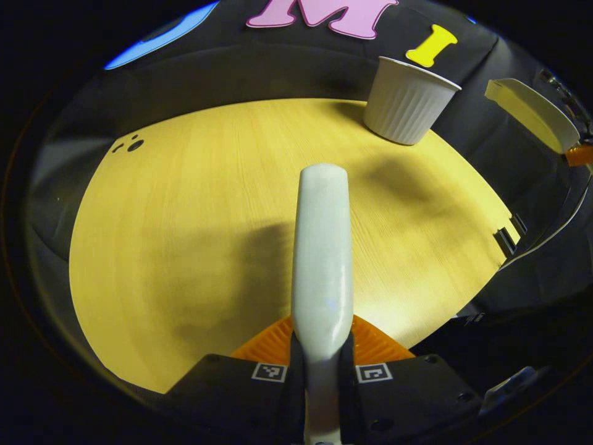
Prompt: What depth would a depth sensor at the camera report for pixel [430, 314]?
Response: 196 millimetres

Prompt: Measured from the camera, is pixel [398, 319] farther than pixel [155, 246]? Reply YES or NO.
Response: NO

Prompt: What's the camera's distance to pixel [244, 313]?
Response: 197 millimetres

